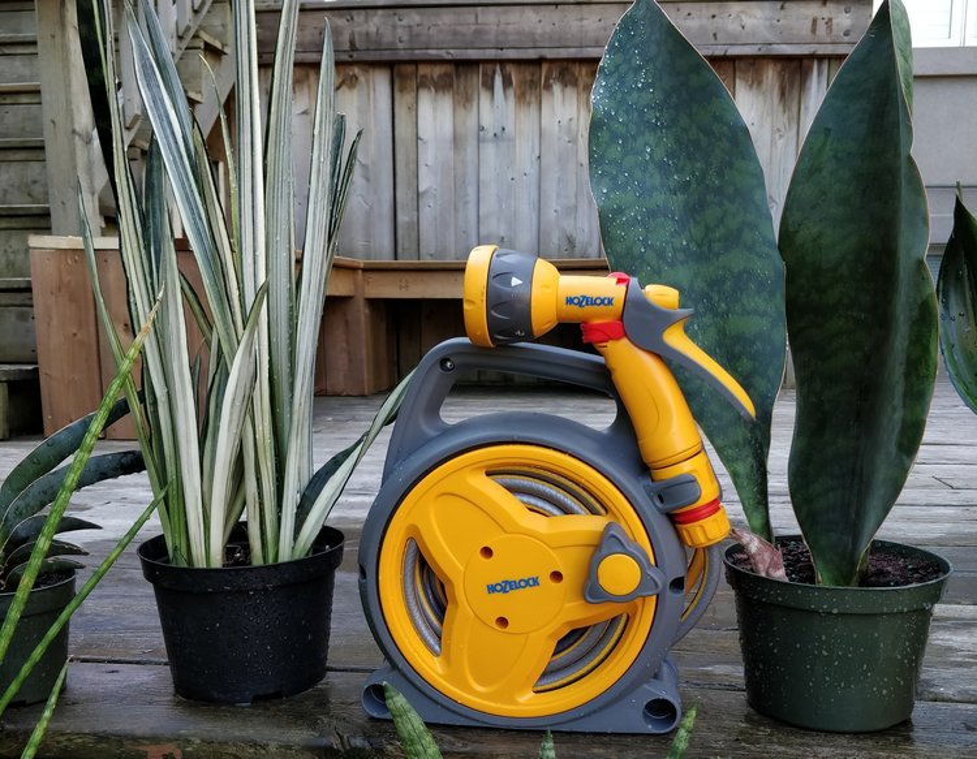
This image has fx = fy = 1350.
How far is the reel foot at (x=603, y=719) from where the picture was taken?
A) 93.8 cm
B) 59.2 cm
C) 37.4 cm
A
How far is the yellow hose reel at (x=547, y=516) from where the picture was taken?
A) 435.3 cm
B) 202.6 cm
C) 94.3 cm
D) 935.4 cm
C
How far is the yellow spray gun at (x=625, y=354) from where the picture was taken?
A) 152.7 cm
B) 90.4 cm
B
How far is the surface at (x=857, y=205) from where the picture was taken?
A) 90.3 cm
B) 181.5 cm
A
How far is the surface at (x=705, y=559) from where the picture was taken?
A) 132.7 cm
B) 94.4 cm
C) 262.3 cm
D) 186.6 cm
B
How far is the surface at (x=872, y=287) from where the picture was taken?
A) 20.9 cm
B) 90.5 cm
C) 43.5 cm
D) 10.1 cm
B
